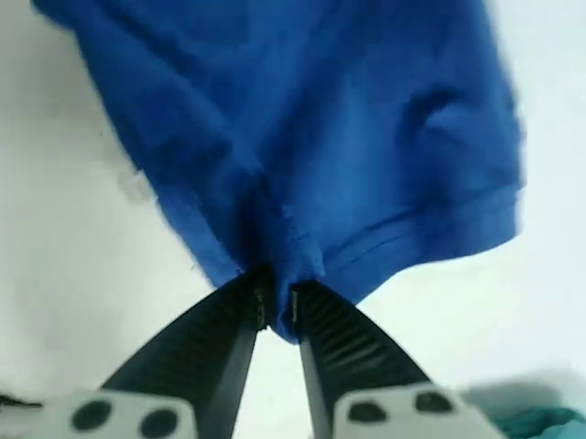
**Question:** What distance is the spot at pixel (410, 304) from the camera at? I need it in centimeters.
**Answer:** 20 cm from the camera.

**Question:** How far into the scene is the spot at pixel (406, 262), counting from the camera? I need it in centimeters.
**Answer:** The camera is 19 cm from the spot at pixel (406, 262).

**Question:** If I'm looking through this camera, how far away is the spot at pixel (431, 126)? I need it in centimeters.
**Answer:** Depth: 16 cm.

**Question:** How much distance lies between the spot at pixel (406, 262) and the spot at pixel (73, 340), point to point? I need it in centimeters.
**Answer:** That's roughly 18 cm.

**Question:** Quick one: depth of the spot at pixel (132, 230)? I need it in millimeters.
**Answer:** 190 mm from the camera.

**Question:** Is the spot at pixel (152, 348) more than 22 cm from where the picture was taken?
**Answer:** No.

